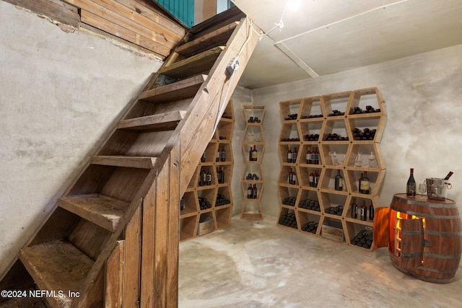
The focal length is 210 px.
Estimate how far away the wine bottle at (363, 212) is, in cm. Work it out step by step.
Endpoints: (363, 201), (363, 220)
Actual size: about 25.3 cm
Size in pixels = 220 - 201 = 19 px
Depth = focal length * actual size / size in pixels = 210 * 25.3 / 19 = 279.6 cm
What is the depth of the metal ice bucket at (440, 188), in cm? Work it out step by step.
Endpoints: (426, 186), (451, 186)
Actual size: about 26.1 cm
Size in pixels = 451 - 426 = 25 px
Depth = focal length * actual size / size in pixels = 210 * 26.1 / 25 = 219.2 cm
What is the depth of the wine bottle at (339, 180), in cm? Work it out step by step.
Endpoints: (339, 169), (339, 190)
Actual size: about 30.6 cm
Size in pixels = 190 - 169 = 21 px
Depth = focal length * actual size / size in pixels = 210 * 30.6 / 21 = 306.0 cm
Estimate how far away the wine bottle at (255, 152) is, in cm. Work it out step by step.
Endpoints: (255, 144), (254, 161)
Actual size: about 29.9 cm
Size in pixels = sqrt((255 - 254)^2 + (161 - 144)^2) = 17 px
Depth = focal length * actual size / size in pixels = 210 * 29.9 / 17 = 369.4 cm
